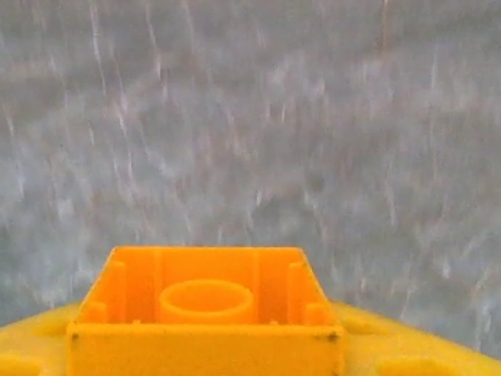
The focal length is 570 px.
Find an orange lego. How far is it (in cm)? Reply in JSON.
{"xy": [204, 353], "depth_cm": 6.3}
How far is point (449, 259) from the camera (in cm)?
18.1
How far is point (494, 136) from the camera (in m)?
0.185
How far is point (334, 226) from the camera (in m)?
0.188
